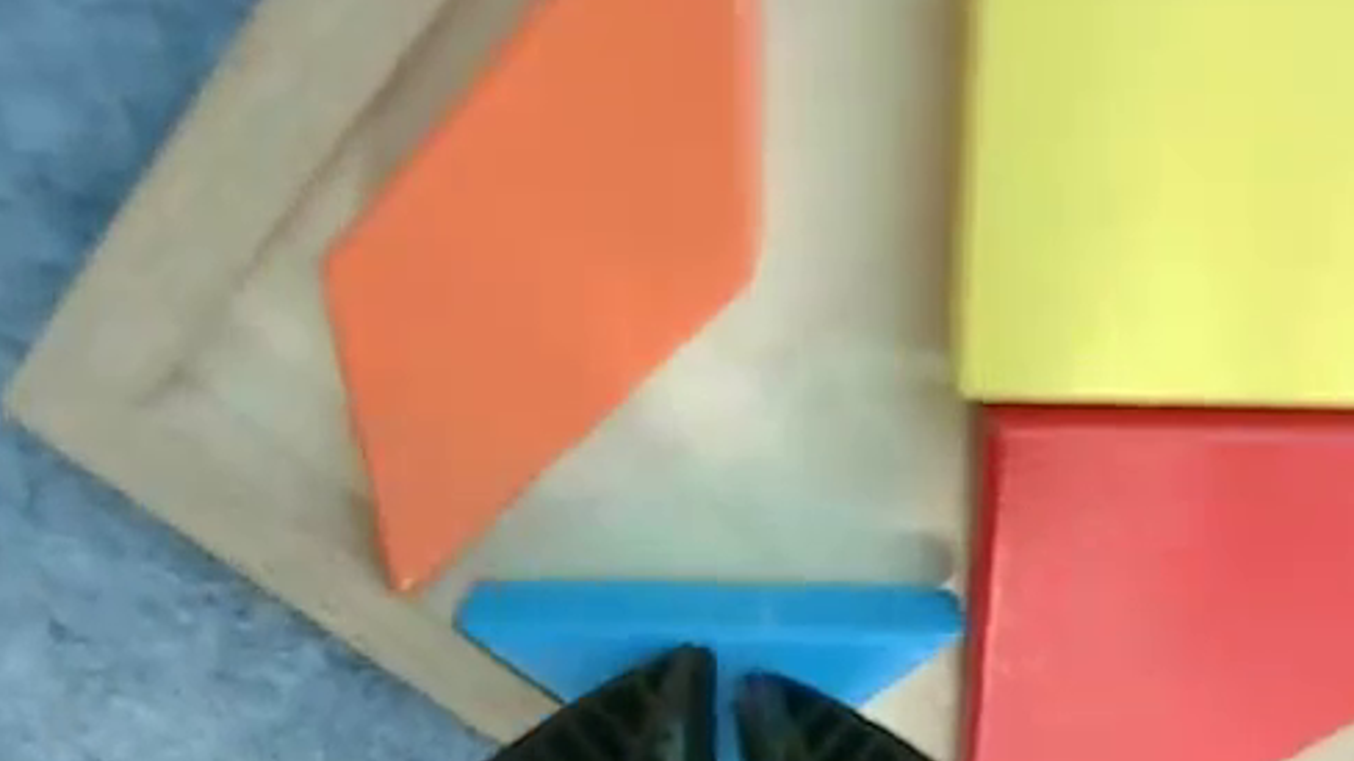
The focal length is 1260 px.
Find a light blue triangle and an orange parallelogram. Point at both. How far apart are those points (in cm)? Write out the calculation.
Light blue triangle: pixel (704, 624), depth ≈ 12.7 cm
Orange parallelogram: pixel (557, 242), depth ≈ 10.7 cm
Difference in the image plane ≈ 3.7 cm
Depth difference = 12.7 - 10.7 = 2.0 cm
Total distance = √(difference in the image plane² + depth difference²) = √(3.7² + 2.0²) = 4.2 cm
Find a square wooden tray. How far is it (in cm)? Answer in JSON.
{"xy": [178, 383], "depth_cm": 11.8}
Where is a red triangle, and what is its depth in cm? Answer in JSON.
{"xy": [1230, 590], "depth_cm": 12.3}
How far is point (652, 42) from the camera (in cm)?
9.7
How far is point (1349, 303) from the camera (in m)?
0.104
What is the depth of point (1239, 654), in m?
0.128
